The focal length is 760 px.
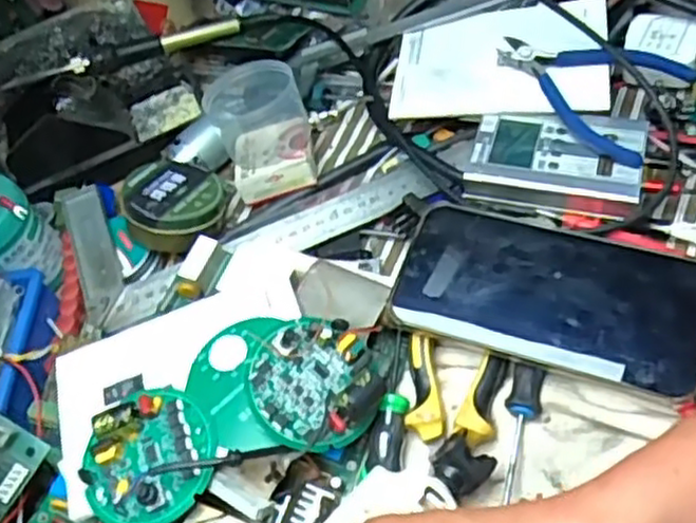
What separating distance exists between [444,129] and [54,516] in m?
0.340

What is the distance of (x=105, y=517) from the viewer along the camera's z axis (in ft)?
1.267

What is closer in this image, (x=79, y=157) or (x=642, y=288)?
(x=642, y=288)

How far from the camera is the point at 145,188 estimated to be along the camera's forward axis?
51.5cm

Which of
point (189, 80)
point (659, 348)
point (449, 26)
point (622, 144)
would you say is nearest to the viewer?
point (659, 348)

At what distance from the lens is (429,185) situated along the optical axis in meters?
0.504

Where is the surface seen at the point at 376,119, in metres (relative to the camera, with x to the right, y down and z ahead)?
(0.020, -0.099, 0.531)

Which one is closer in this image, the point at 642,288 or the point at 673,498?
the point at 673,498

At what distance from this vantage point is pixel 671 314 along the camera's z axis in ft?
1.257

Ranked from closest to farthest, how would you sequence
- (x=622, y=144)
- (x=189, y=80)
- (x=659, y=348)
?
(x=659, y=348), (x=622, y=144), (x=189, y=80)

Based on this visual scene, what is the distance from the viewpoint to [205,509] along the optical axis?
1.283ft

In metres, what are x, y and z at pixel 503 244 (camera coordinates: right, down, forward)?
(0.086, -0.009, 0.422)

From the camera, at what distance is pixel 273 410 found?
0.392 m

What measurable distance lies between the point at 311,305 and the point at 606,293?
16.0cm

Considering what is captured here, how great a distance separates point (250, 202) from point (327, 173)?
5.8cm

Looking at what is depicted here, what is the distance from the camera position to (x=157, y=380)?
1.391 ft

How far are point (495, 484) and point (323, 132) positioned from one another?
28.7 cm

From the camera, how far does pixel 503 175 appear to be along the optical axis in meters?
0.464

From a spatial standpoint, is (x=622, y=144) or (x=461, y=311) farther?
(x=622, y=144)

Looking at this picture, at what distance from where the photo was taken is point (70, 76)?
563mm

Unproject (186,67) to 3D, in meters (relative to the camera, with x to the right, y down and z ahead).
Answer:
(-0.130, -0.157, 0.618)

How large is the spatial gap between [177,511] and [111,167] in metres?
0.303

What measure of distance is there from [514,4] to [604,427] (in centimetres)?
30.3
